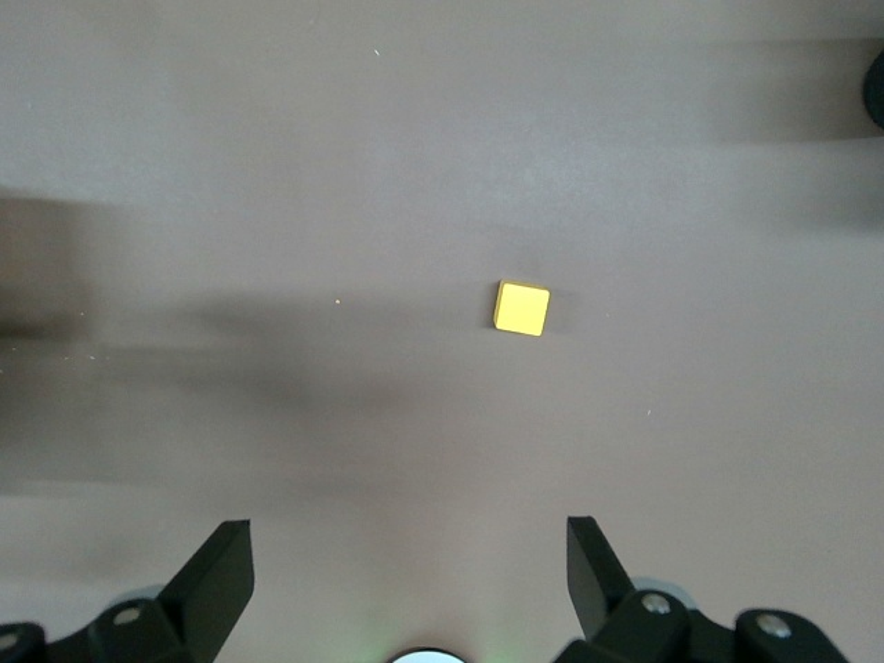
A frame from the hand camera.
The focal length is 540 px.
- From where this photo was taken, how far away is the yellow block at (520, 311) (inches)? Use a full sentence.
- In this image, the depth of the yellow block at (520, 311) is roughly 22.5 inches.
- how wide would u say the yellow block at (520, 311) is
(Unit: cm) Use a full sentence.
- A gripper closing on the yellow block at (520, 311) needs an opening of about 5.3 centimeters.
